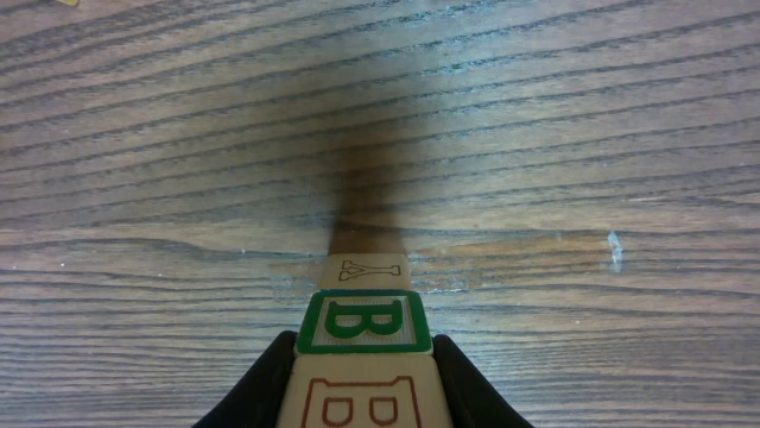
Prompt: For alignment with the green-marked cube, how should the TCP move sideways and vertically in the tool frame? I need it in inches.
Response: 0.1 in left, then 0.4 in up

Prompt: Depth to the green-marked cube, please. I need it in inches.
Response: ~3.6 in

